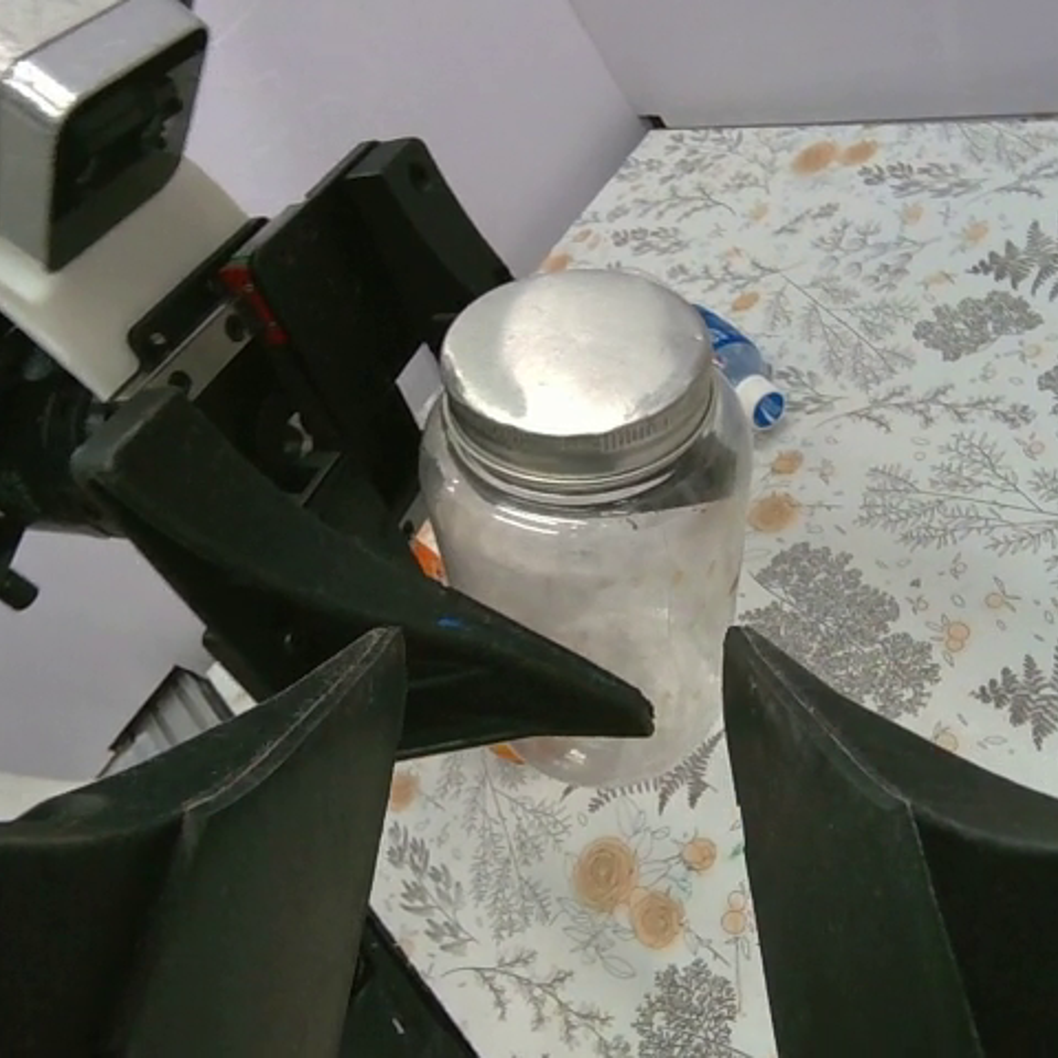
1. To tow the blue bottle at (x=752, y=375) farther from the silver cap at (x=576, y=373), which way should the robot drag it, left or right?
right
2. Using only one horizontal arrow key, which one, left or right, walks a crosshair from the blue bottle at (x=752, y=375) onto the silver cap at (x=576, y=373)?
left
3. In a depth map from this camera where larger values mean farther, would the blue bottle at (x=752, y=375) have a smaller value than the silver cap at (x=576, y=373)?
no
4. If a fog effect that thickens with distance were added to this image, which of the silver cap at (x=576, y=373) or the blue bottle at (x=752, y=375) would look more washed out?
the blue bottle
